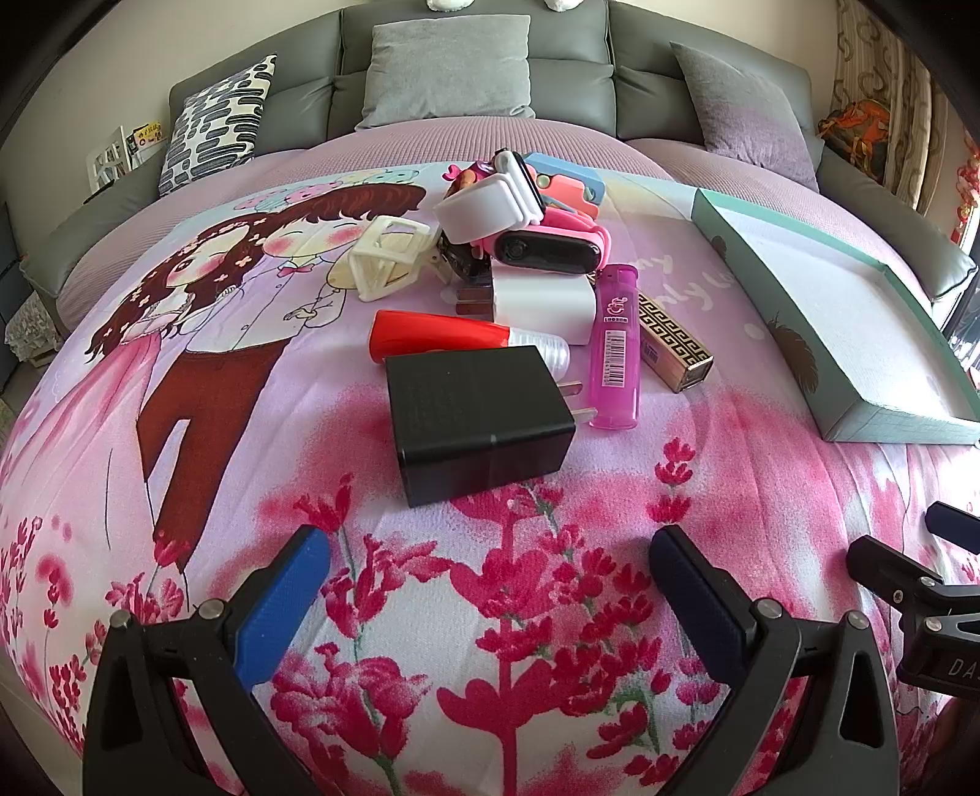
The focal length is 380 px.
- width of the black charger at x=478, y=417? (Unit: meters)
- 0.050 m
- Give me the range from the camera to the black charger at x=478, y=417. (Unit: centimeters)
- 10.3 cm
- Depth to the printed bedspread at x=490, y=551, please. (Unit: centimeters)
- 10.3 cm
